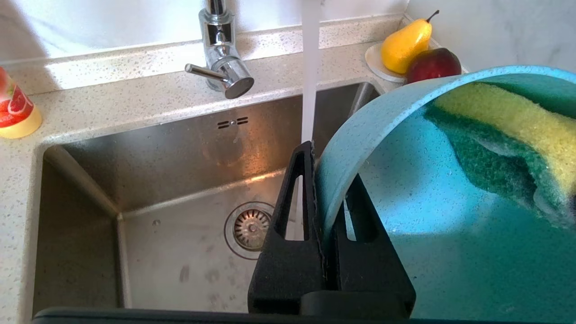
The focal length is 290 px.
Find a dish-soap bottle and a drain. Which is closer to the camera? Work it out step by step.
Dish-soap bottle: at (20, 118), depth ≈ 35.0 cm
Drain: at (246, 225), depth ≈ 55.1 cm
Depths: 35.0 < 55.1
Answer: dish-soap bottle
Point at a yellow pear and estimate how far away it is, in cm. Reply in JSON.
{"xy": [405, 43], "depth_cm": 47.9}
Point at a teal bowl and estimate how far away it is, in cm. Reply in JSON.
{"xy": [488, 258], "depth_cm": 17.6}
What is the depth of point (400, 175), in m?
0.177
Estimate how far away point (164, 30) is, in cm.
42.8
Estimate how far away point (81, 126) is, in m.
0.387
